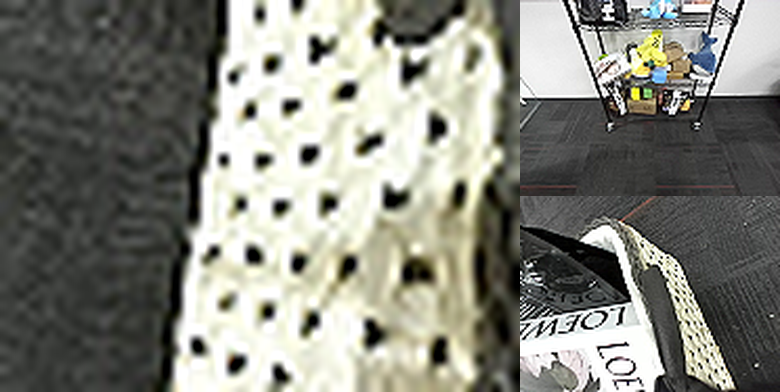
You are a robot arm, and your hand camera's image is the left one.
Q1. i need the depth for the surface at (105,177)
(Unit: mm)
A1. 395 mm.

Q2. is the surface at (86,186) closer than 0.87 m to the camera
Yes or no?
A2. Yes.

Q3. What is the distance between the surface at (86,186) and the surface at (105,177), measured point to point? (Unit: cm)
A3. 0.9 cm.

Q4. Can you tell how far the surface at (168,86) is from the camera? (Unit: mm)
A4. 401 mm.

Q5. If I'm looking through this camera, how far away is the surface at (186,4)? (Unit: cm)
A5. 40.0 cm.

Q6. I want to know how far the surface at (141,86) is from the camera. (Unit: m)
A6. 0.396 m.

